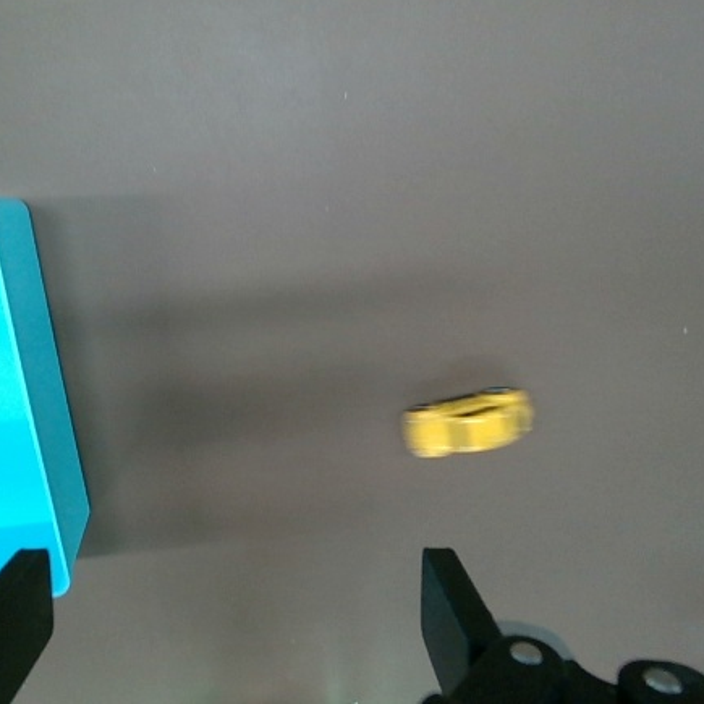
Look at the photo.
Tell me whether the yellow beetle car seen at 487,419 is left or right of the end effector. Right, as far as I can tell.
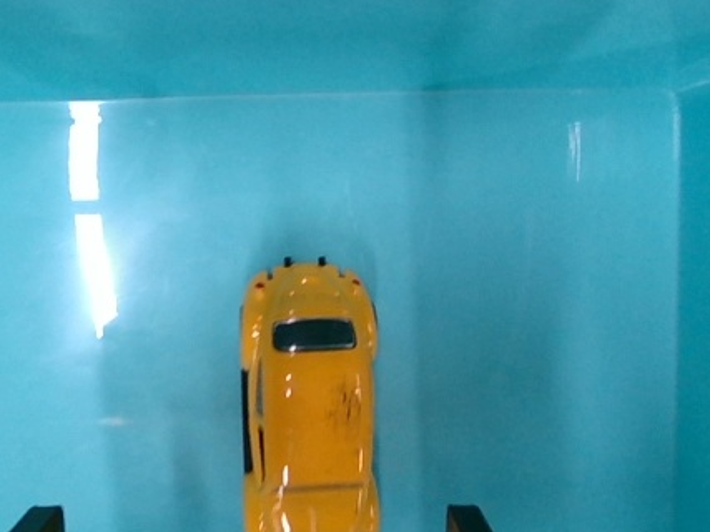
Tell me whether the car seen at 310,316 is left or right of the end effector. Right, as far as I can tell.
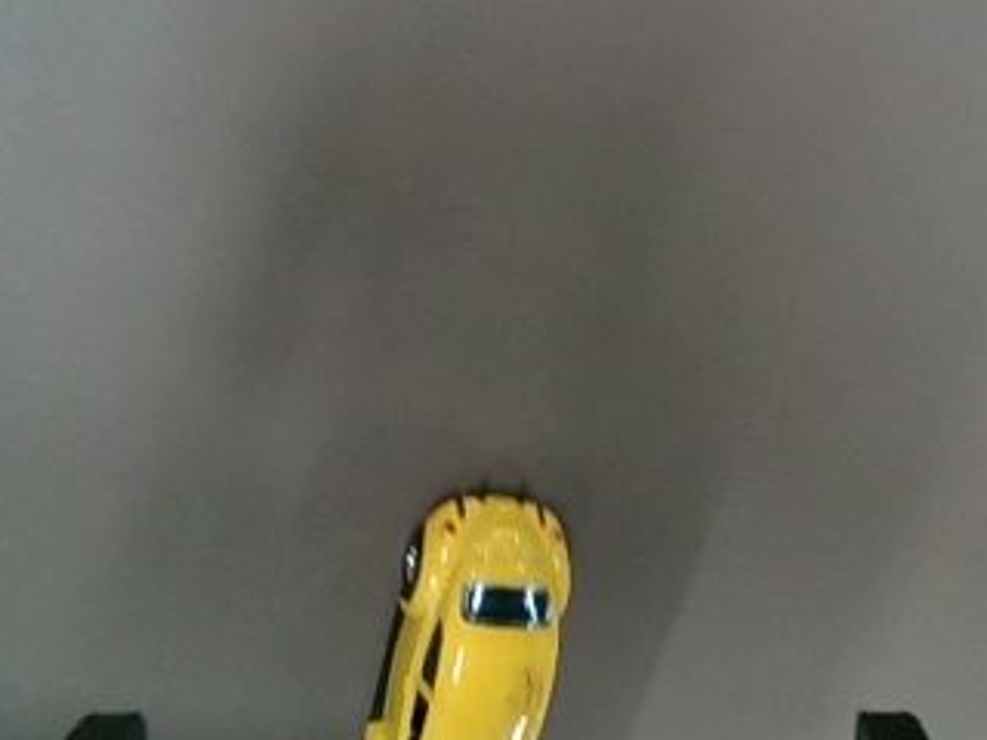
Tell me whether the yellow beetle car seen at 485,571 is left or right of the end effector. Left, as far as I can tell.
